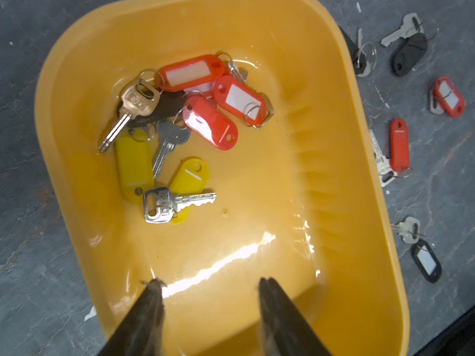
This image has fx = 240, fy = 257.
The black-tagged key located at (172,99) right of hand? Return a boolean.
false
Is the miss distance between the gripper's straight path and the red-tagged key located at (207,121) at most 50 mm? Return a boolean.
true
Keeping the gripper fixed, which way in the image must the yellow-tagged key located at (132,151) be moved to line up with it: left or right?
right
which vertical way in the frame should the gripper move to line up with the yellow-tagged key located at (132,151)?
up
up or down in the image to move the gripper away from the black-tagged key located at (172,99)?
down
